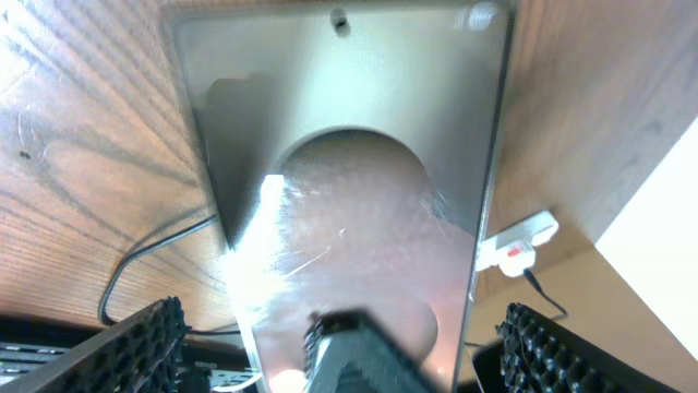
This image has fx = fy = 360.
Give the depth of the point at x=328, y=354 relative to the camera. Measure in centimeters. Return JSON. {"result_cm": 11.7}
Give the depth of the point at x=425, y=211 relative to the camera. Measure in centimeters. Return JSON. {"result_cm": 10.1}
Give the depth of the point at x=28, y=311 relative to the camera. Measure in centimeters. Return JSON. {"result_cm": 28.4}
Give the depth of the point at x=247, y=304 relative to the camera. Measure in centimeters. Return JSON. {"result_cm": 11.4}
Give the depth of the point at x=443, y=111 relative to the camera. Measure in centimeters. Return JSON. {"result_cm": 8.7}
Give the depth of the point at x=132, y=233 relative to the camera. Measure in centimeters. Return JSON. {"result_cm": 25.6}
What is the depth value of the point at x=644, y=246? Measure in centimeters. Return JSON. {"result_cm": 73.2}
